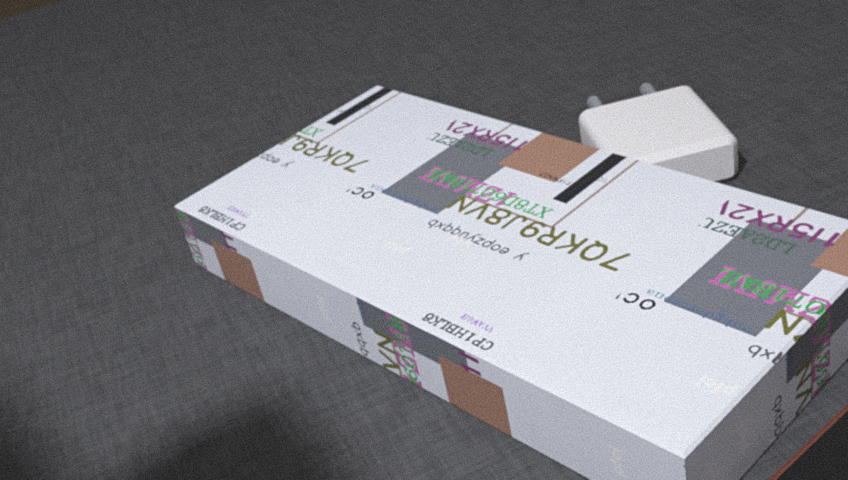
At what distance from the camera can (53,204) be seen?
403mm

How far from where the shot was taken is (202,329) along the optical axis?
1.042 ft

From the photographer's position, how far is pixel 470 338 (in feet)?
0.828

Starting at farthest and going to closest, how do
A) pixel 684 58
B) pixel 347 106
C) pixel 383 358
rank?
pixel 684 58 → pixel 347 106 → pixel 383 358

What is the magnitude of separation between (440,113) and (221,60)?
0.175 meters

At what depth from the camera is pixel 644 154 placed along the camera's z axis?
0.321 m

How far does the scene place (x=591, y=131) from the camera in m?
0.341

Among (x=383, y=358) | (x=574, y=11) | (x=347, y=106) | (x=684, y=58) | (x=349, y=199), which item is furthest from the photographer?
(x=574, y=11)

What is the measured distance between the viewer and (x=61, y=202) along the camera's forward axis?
0.403 m

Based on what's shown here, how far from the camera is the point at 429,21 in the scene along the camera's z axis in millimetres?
481

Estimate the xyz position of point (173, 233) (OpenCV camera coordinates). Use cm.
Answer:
(-8.6, -0.2, 36.8)

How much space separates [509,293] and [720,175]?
9.9cm

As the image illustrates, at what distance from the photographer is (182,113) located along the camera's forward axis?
44.9cm

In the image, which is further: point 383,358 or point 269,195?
point 269,195

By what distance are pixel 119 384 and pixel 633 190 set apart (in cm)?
15.4

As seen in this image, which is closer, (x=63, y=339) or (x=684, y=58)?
(x=63, y=339)

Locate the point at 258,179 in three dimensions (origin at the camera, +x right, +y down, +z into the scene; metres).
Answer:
(-0.052, -0.019, 0.337)

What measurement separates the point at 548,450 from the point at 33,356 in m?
0.166

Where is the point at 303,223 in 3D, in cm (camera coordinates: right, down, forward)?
(-3.5, -0.5, 31.0)

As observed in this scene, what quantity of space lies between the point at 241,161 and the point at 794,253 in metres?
0.218

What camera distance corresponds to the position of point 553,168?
1.013 feet

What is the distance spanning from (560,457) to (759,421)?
4.5 cm
